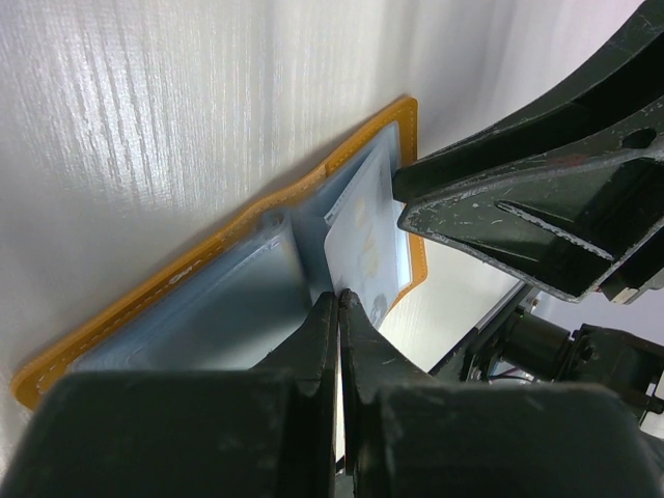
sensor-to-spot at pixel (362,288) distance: 16.7 cm.
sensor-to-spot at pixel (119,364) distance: 9.8 cm.
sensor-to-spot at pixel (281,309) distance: 13.8 cm.
